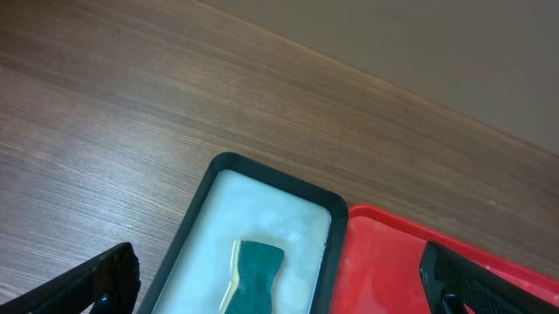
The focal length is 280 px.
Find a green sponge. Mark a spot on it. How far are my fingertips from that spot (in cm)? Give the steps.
Where the fingertips would meet: pixel (277, 257), depth ≈ 9.5 cm
Green sponge: pixel (257, 261), depth ≈ 32.3 cm
Forward = object depth - fingertip depth = 32.3 - 9.5 = 22.8 cm
Right of the fingertips ≈ -2.5 cm
Down from the fingertips ≈ 8.5 cm
Total distance = sqrt(forward^2 + right^2 + down^2) = sqrt(22.8^2 + (-2.5)^2 + 8.5^2) = 24.5 cm
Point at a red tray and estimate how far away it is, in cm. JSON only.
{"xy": [379, 287], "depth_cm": 36.9}
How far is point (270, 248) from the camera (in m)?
0.332
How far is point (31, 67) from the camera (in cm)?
39.3
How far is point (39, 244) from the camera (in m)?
0.307
